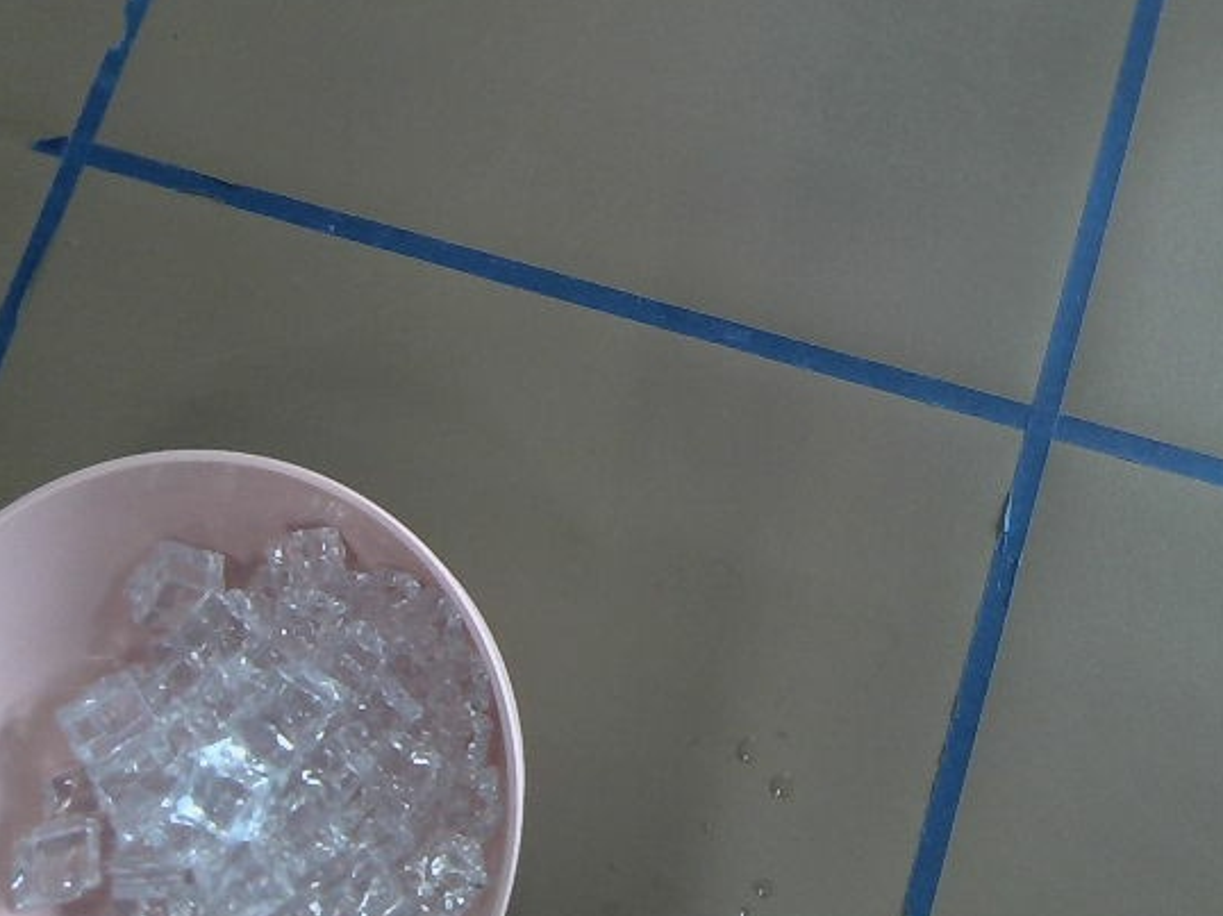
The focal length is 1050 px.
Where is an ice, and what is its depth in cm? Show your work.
Position in the image: (57, 858)
Endpoints: (53, 819), (57, 903)
Apparent span = √((57 - 53)² + (903 - 819)²) = 84 px
True span ≈ 2.6 cm
Distance from the camera = focal length × true span / apparent span = 1050 × 2.6 / 84 = 32.5 cm
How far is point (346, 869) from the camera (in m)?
0.337
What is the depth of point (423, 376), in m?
0.411
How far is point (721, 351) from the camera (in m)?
0.409
